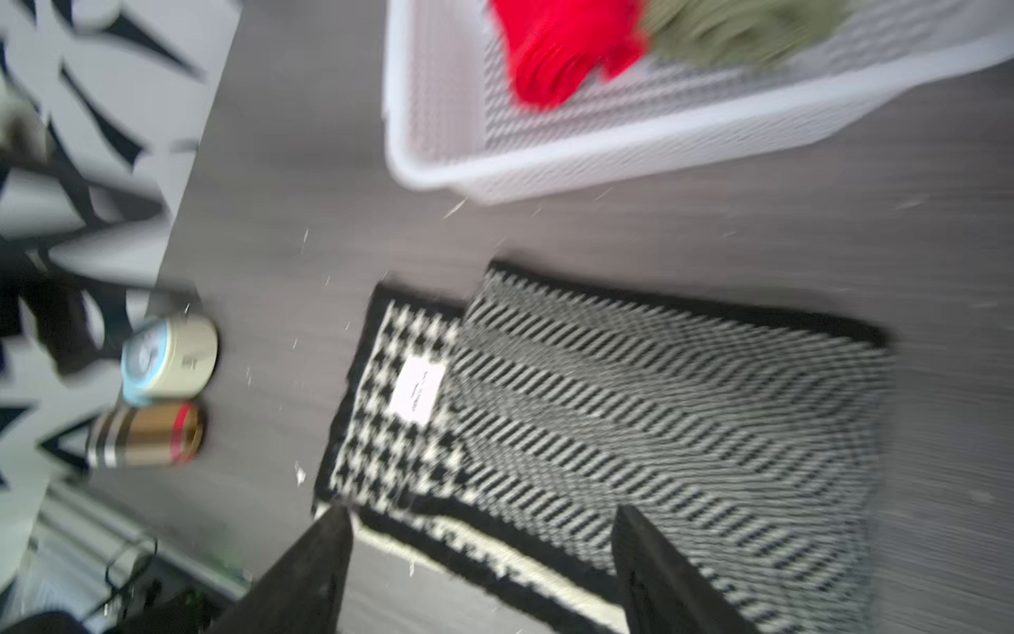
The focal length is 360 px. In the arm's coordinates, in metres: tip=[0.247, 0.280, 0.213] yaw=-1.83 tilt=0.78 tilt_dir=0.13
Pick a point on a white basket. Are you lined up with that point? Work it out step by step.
White basket: at (670, 117)
Going straight down, the gripper lands at: (585, 451)
Offset right in the image ≈ 0.068 m
Offset up in the image ≈ 0.177 m
Image right, in the arm's axes = (cos(yaw), sin(yaw)) = (cos(-1.83), sin(-1.83)) = (-0.256, -0.967)
Image up, in the arm's axes = (-sin(yaw), cos(yaw)) = (0.967, -0.256)
Move = offset right · image right + offset up · image up = 0.068 · (-0.256, -0.967) + 0.177 · (0.967, -0.256) = (0.154, -0.111) m
Goal = tip + move = (0.247, 0.280) + (0.154, -0.111) = (0.401, 0.169) m
Length of the move = √(0.154² + (-0.111)²) = 0.190 m
Lined up (within 0.02 m)? 0.190 ≥ 0.02, so no
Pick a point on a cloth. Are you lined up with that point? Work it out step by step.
Cloth: at (565, 38)
Going straight down, the gripper lands at: (585, 451)
Offset right in the image ≈ 0.009 m (as if seen from straight overhead; perspective puts the point's pixel left of the landing spot)
Offset up in the image ≈ 0.283 m
Image right, in the arm's axes = (cos(yaw), sin(yaw)) = (cos(-1.83), sin(-1.83)) = (-0.256, -0.967)
Image up, in the arm's axes = (-sin(yaw), cos(yaw)) = (0.967, -0.256)
Move = offset right · image right + offset up · image up = 0.009 · (-0.256, -0.967) + 0.283 · (0.967, -0.256) = (0.271, -0.081) m
Goal = tip + move = (0.247, 0.280) + (0.271, -0.081) = (0.518, 0.199) m
Length of the move = √(0.271² + (-0.081)²) = 0.283 m
Lined up (within 0.02 m)? 0.283 ≥ 0.02, so no
